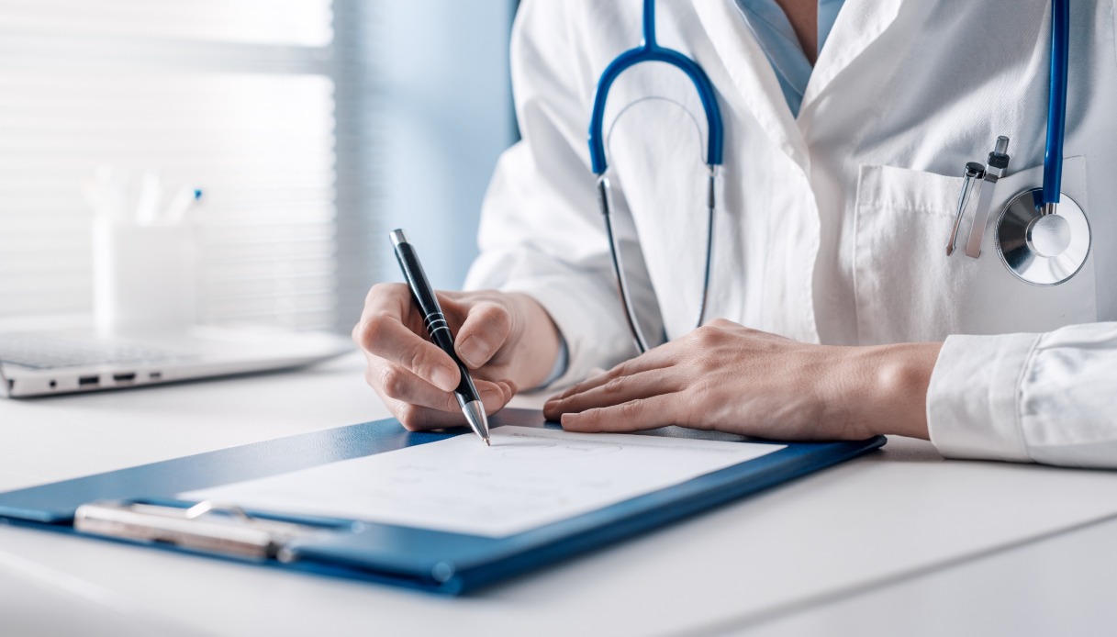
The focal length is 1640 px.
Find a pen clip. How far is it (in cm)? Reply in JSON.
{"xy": [964, 200], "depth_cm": 84.8}
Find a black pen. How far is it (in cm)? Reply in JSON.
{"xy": [439, 329], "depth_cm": 80.3}
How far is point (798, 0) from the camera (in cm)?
96.9
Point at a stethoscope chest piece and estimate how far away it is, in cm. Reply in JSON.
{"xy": [1043, 240], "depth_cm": 83.2}
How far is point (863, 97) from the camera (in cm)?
90.0
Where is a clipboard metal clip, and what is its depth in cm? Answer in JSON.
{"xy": [195, 528], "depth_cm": 58.7}
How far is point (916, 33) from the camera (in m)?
0.883
